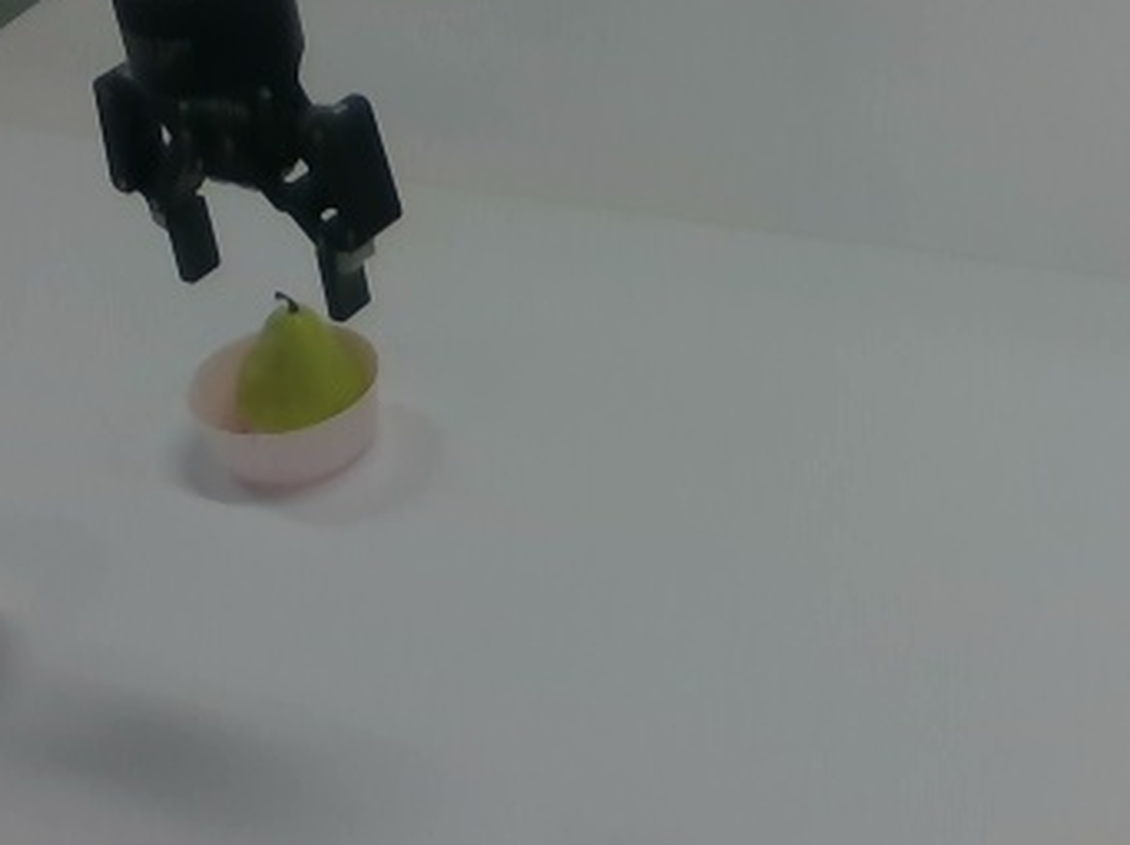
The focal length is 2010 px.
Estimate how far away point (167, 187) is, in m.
0.906
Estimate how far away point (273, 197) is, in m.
0.857
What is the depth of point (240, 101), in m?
0.847
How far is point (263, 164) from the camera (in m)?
0.853
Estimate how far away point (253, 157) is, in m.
0.852
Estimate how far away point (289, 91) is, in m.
0.844
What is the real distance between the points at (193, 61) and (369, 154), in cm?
8.2
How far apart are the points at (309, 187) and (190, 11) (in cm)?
9.6
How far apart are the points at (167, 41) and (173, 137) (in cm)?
6.6
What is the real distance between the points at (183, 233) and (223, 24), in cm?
14.2
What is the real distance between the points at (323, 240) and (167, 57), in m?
0.102
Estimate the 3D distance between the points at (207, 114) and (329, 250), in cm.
7.9
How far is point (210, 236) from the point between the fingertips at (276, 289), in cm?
4.7
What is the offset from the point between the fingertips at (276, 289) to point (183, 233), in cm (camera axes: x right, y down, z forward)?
-4.4, -2.6, 0.7
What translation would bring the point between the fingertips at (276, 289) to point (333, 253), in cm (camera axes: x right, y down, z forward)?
3.0, -1.5, -4.9
